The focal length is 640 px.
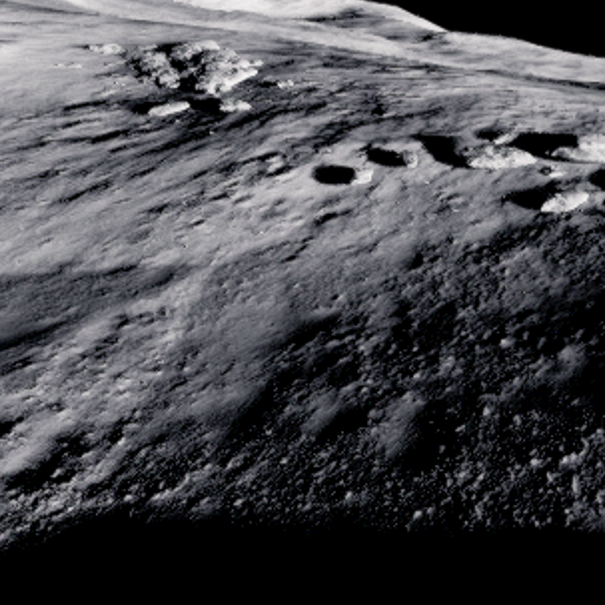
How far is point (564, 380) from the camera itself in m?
7.69

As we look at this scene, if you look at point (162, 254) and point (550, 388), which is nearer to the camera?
point (550, 388)

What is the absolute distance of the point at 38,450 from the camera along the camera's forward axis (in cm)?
806

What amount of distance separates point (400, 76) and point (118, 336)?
49.7ft

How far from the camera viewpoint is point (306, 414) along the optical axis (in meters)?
8.03

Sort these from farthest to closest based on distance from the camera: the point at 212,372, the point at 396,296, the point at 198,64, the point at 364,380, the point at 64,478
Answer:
the point at 198,64, the point at 396,296, the point at 212,372, the point at 364,380, the point at 64,478

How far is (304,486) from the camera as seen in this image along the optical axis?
7114mm

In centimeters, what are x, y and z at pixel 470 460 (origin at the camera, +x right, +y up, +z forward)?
(180, -163, 697)

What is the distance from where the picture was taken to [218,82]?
1864cm

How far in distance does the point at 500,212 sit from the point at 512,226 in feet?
1.81

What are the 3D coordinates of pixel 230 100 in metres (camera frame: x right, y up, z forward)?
(-1.91, 5.46, 16.81)

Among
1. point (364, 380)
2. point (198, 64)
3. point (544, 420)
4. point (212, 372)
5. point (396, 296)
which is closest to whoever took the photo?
point (544, 420)

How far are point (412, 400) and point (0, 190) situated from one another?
1096 centimetres

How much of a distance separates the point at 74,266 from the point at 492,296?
24.3ft

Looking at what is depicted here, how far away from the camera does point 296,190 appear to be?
13.1 metres

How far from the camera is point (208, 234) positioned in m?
12.2

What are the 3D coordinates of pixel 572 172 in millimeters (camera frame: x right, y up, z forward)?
(5634, 2700, 12603)

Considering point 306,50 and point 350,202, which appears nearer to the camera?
point 350,202

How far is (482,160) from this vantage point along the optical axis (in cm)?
1296

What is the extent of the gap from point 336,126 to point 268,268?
6225 millimetres

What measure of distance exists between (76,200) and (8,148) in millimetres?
3791

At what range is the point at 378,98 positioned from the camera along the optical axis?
58.4 ft

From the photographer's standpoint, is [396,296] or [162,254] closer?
[396,296]
